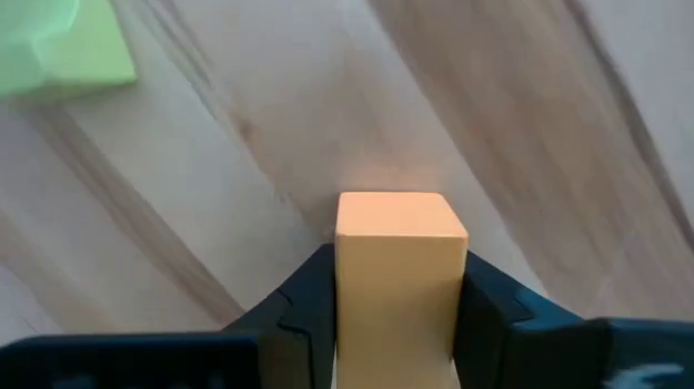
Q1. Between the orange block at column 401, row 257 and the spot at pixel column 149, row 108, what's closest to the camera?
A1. the orange block at column 401, row 257

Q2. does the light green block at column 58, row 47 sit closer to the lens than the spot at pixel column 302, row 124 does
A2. yes

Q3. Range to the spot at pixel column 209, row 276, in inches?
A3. approx. 4.8 inches

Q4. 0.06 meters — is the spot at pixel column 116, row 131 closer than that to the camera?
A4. no

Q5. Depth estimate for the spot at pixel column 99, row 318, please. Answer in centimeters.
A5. approx. 13.2 centimeters

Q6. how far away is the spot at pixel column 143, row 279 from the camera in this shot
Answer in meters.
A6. approx. 0.125 meters

